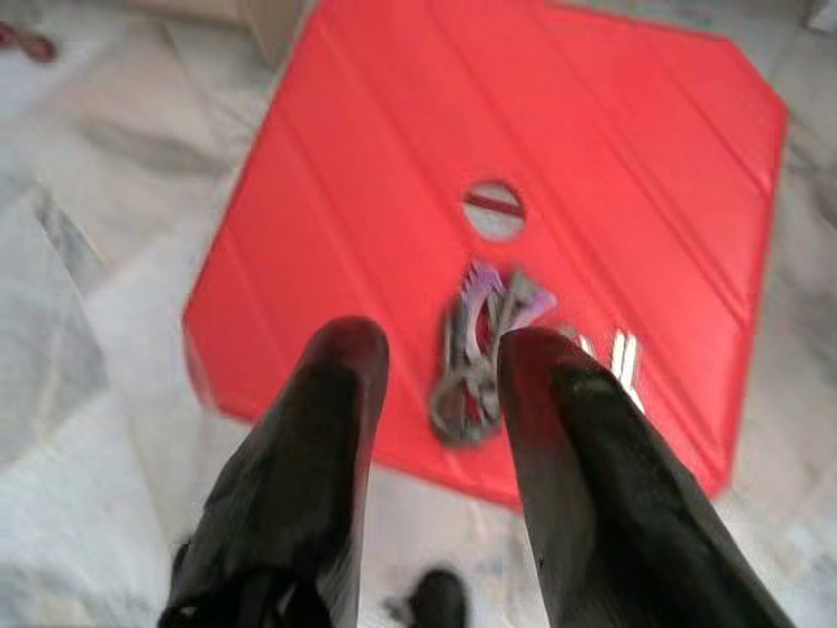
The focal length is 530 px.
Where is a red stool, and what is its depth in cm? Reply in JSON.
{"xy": [525, 221], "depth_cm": 25.9}
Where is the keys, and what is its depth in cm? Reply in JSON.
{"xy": [476, 347], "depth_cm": 23.5}
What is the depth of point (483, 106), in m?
0.275
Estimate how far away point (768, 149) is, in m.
0.264
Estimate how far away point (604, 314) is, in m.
0.246
